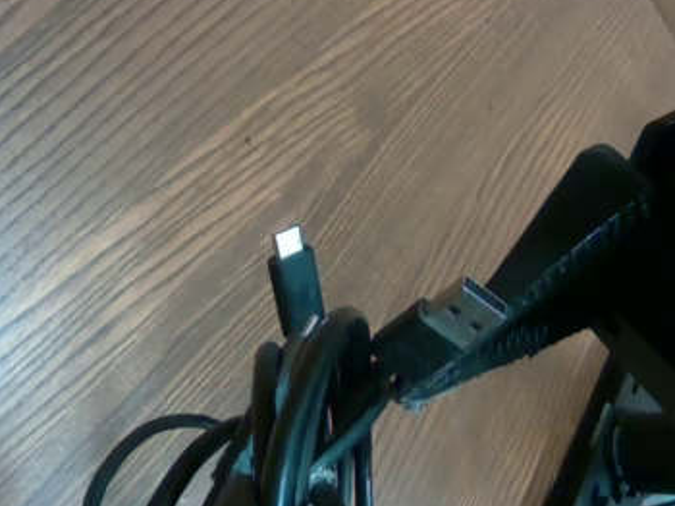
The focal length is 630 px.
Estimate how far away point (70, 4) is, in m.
0.349
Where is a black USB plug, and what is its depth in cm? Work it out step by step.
Location: (438, 327)
Edge pixels: (382, 368), (488, 292)
Size in pixels = sqrt((488 - 382)^2 + (368 - 292)^2) = 130 px
Actual size: about 3.1 cm
Depth = focal length * actual size / size in pixels = 630 * 3.1 / 130 = 15.0 cm
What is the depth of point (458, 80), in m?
0.525
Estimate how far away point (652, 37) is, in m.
0.748
